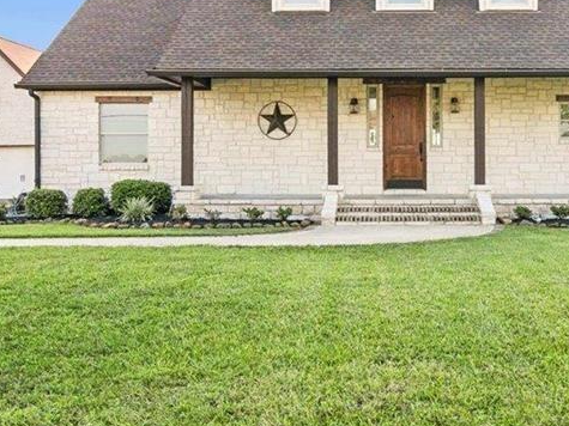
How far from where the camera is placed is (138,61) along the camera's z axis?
16025mm

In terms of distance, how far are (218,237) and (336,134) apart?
13.4 ft

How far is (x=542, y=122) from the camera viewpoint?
43.5 ft

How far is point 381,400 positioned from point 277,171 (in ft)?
38.6

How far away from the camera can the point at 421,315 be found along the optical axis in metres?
5.03

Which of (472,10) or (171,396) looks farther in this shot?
(472,10)

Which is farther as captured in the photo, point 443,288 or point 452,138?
point 452,138

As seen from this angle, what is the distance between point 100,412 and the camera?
3.93 meters

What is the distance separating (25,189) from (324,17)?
14.2 meters

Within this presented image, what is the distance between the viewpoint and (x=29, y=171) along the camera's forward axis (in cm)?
2293

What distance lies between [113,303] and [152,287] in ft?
1.73

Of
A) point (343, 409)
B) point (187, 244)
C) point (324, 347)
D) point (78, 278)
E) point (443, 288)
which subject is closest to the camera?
point (343, 409)

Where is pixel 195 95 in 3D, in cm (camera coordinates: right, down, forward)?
(-228, -326, 1541)

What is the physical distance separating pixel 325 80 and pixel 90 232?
670 centimetres

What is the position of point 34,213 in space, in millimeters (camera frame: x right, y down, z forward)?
(-6095, -95, 15690)

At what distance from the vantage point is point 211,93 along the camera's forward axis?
1540 centimetres

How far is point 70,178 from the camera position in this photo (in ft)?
54.4

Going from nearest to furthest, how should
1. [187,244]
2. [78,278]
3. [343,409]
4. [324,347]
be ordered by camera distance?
[343,409]
[324,347]
[78,278]
[187,244]

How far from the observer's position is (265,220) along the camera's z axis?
1317 cm

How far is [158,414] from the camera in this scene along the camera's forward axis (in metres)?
3.80

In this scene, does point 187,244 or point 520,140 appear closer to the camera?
point 187,244

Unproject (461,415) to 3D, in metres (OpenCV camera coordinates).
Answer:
(1.09, 1.24, 3.25)

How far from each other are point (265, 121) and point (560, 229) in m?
8.26
